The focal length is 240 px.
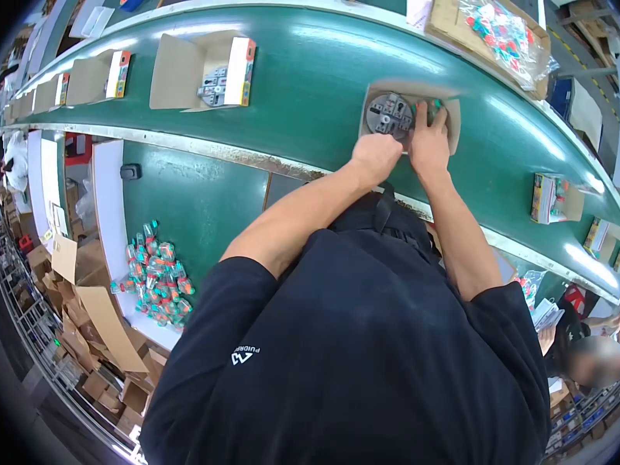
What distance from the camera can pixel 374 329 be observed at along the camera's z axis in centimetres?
18.0

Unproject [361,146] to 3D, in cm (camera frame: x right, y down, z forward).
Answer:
(9.0, -15.5, 40.1)

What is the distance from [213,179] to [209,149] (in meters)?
0.083

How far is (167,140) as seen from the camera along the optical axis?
0.565m

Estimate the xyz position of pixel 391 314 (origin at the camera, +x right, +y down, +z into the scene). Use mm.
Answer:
(71, 73, 193)

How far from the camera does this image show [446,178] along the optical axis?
36.7 cm

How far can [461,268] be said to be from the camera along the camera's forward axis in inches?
11.91

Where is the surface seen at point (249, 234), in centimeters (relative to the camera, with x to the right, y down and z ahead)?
(-7.6, 0.3, 29.2)

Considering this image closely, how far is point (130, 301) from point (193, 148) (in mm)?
783

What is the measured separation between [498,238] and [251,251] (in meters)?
0.660

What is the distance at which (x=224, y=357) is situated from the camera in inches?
6.46

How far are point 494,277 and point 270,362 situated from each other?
0.317m

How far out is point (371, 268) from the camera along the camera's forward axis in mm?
250

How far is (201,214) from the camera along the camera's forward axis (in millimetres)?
651

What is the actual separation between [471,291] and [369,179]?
238 millimetres

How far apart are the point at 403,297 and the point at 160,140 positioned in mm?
730

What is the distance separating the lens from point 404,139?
48.3cm

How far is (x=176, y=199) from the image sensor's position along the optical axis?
641 millimetres
